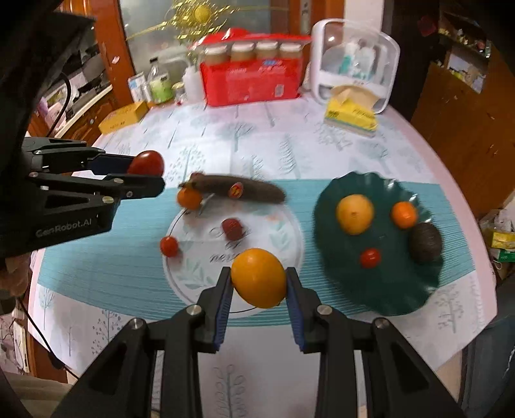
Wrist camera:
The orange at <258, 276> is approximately 3 cm in width.
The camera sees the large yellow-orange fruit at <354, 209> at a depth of 24 cm.
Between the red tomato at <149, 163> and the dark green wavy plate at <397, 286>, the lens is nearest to the red tomato.
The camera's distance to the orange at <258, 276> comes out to 10 cm.
